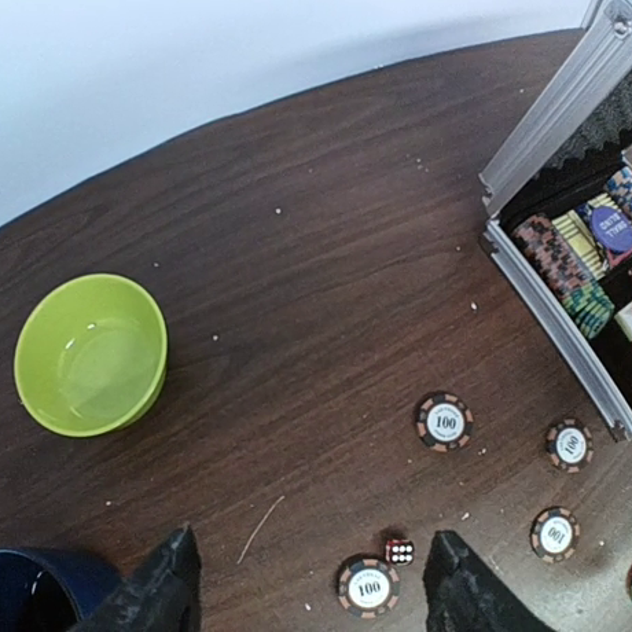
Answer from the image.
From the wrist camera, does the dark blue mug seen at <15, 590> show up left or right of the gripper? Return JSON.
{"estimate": "left"}
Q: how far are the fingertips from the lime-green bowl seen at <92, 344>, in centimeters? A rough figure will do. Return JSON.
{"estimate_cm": 28}
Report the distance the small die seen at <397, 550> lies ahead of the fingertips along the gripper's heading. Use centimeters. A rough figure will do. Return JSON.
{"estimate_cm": 12}
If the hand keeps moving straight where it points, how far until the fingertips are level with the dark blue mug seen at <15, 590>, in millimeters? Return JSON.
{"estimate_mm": 66}
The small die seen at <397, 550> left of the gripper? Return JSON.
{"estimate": false}
